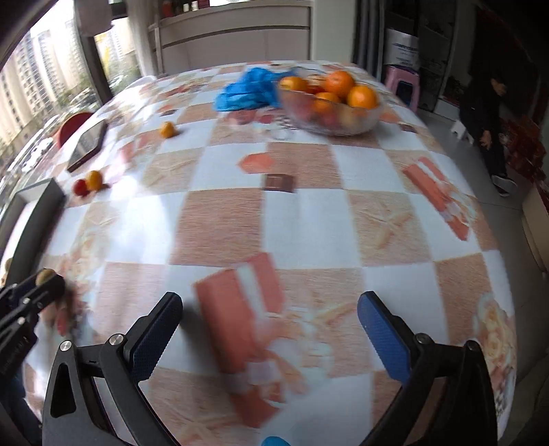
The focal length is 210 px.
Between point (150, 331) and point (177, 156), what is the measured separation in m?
0.18

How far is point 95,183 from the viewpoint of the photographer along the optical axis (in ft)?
0.55

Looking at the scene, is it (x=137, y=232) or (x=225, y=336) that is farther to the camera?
(x=137, y=232)

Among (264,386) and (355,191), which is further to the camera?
(355,191)

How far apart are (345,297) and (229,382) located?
81 mm

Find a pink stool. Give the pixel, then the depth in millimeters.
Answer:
(403,87), 1042 millimeters

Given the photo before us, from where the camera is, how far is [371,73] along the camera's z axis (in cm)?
100.6

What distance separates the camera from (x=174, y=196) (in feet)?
0.53

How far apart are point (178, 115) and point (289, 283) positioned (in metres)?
0.28

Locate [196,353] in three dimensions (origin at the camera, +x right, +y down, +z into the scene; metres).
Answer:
(-0.040, 0.066, 0.098)

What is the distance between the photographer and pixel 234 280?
0.399 ft

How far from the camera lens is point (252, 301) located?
0.377 ft

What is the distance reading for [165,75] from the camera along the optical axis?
0.97 m

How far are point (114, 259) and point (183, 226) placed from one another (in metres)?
0.06

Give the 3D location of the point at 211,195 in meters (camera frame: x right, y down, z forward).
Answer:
(-0.045, -0.030, 0.158)

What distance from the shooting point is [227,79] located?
336 millimetres

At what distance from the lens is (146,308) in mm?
112
